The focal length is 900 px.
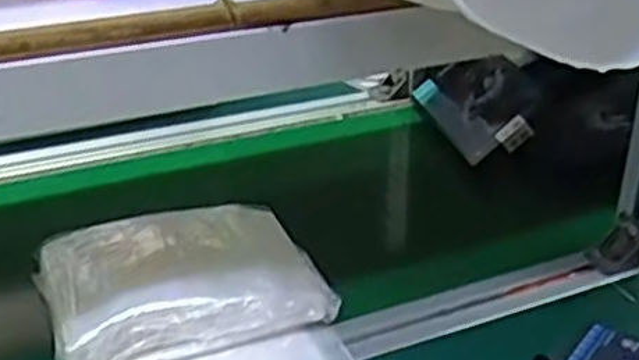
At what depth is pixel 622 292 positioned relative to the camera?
65.5cm

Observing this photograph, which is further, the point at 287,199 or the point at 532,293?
the point at 287,199

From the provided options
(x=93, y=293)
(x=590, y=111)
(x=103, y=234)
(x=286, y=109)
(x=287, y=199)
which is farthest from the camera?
(x=287, y=199)

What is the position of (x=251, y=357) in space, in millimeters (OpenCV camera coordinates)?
(-44, 114, 581)

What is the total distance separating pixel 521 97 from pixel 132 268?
1.332ft

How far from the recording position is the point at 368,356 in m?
0.581

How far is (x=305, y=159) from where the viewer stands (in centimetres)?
113.8

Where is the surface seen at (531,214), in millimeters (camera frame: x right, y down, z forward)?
(213, 35, 903)

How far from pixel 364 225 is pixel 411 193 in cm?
11.3

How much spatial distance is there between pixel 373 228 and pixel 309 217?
0.112 metres

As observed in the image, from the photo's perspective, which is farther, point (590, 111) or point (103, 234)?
point (590, 111)

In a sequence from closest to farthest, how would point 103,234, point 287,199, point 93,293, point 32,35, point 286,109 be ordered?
1. point 32,35
2. point 93,293
3. point 103,234
4. point 286,109
5. point 287,199

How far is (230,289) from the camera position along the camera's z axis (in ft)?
1.897

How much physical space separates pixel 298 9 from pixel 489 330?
269 millimetres

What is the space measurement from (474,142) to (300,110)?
8.87 inches

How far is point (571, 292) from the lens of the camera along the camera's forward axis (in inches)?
25.28

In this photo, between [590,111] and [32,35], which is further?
[590,111]

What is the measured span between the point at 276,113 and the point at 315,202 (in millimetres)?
209

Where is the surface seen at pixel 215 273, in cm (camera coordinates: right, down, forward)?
(-6.7, 6.0, 58.6)

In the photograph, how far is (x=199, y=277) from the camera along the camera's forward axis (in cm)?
58.1

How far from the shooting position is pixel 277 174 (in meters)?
1.186

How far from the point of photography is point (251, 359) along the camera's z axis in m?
0.579

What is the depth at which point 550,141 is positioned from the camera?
85.3cm
